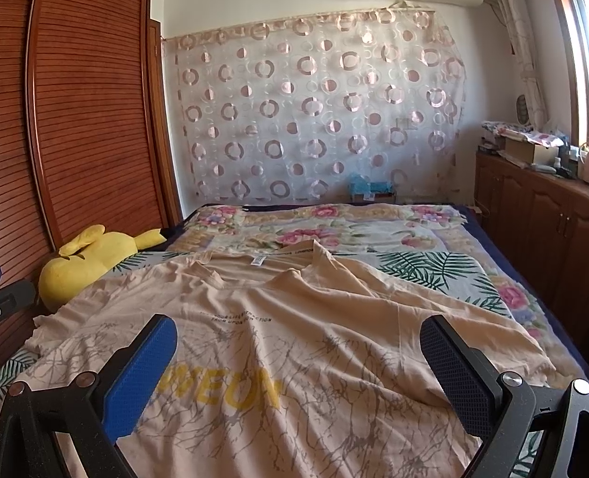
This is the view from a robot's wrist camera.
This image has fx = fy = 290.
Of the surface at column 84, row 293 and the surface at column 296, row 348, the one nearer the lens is the surface at column 296, row 348.
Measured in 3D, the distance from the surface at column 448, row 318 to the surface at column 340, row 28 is 2.16 m.
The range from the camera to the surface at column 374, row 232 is 1.26 m.
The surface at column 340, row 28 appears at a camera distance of 1.72 m.
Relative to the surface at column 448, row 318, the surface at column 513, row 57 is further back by 1.16 m.
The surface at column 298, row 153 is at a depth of 2.16 m.
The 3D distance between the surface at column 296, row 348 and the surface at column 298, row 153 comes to 1.99 m.
